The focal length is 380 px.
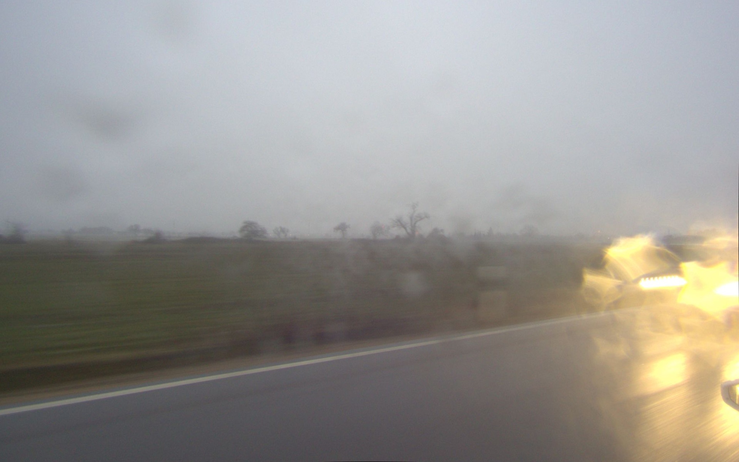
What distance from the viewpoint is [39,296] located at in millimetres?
13985

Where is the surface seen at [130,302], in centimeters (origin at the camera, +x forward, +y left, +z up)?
(1341, 855, -233)

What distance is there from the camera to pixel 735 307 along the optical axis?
7.70m

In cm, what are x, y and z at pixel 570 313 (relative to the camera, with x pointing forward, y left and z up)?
(796, -417, -161)

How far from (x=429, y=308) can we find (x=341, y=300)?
3379 millimetres

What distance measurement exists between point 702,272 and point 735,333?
1255 millimetres

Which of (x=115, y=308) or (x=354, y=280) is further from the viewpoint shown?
(x=354, y=280)

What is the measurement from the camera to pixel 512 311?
855cm

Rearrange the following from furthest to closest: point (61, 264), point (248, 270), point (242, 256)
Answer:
point (242, 256) → point (61, 264) → point (248, 270)

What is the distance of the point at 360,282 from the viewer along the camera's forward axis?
1925 centimetres

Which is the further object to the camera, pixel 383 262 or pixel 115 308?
pixel 383 262

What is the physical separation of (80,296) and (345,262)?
21382 mm

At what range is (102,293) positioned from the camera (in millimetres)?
14586

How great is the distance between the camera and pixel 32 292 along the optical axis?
48.6ft

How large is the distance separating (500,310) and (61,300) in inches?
580

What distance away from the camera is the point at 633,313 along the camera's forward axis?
7994 mm

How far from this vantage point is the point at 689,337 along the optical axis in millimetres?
8094

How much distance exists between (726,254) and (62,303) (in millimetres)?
19874

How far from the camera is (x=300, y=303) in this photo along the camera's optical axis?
44.7ft

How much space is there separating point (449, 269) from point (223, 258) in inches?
869

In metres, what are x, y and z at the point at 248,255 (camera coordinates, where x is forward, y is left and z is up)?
(39.90, 13.07, -2.24)

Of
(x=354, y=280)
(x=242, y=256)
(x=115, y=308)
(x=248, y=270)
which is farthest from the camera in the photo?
(x=242, y=256)
